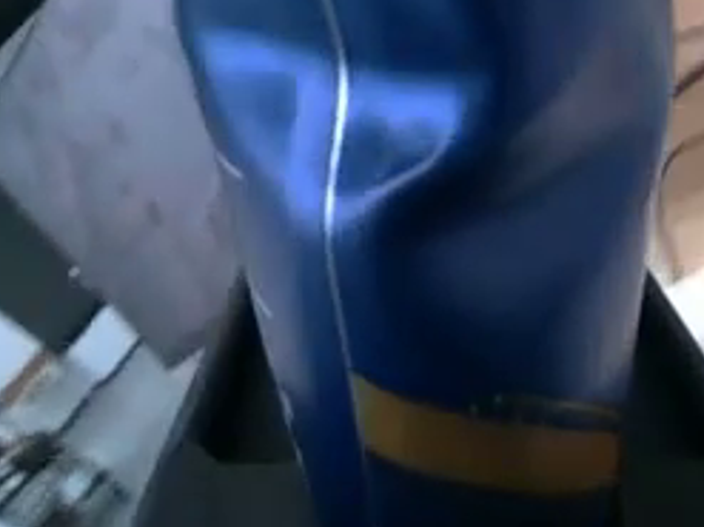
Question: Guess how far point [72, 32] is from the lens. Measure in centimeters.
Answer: It's roughly 69.0 cm from the lens.

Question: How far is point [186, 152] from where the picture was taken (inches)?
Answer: I'd say 28.4 in.

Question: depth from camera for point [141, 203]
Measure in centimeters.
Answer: Approximately 76.4 cm.

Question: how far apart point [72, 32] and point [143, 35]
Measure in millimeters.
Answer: 62 mm

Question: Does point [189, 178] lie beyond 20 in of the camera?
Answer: Yes.

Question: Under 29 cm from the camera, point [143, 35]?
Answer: No.

